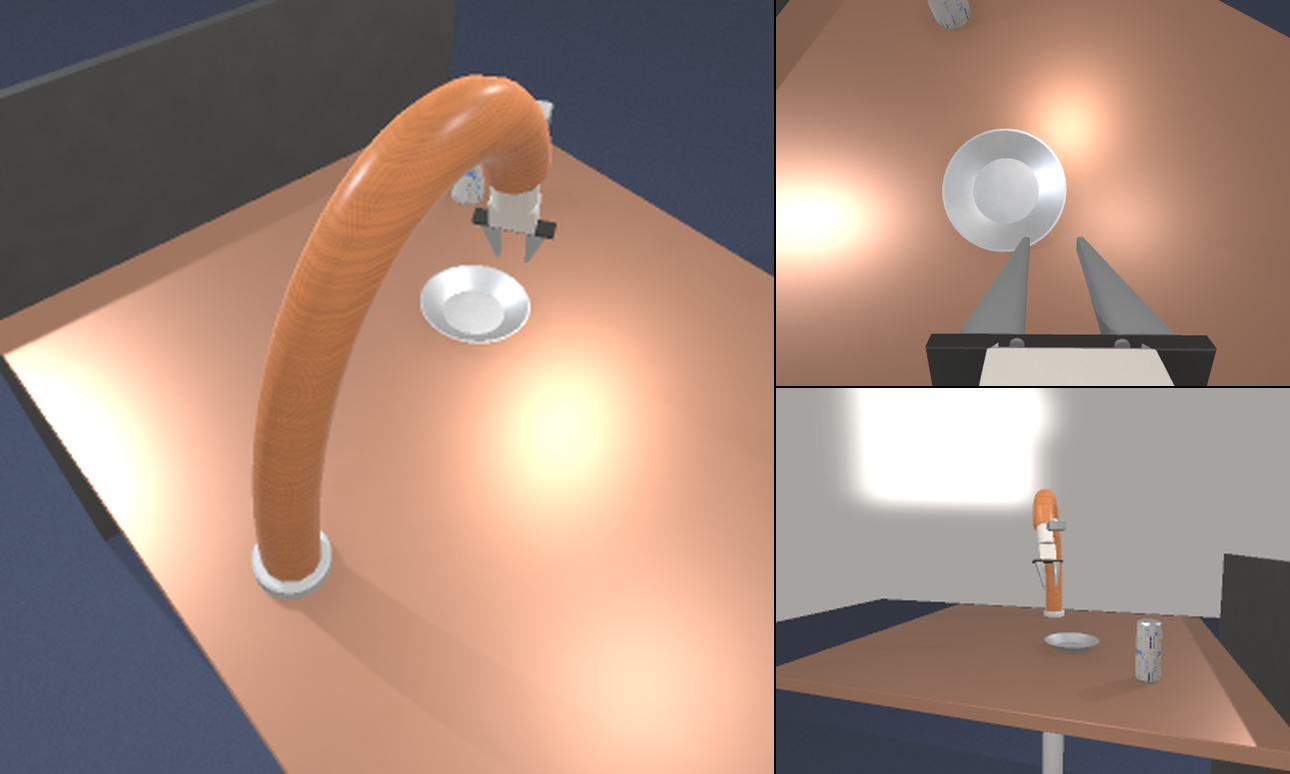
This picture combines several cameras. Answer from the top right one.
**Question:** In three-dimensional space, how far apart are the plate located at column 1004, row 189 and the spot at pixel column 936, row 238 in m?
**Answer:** Close to 0.11 meters.

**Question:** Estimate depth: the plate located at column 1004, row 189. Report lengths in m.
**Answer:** Around 0.34 meters.

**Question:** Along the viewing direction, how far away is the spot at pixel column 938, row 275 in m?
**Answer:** About 0.33 meters from the camera.

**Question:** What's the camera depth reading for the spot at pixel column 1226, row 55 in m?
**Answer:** About 0.37 meters.

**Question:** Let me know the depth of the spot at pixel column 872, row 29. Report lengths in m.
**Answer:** It's 0.37 meters away.

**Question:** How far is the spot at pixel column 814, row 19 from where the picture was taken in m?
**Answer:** Around 0.37 meters.

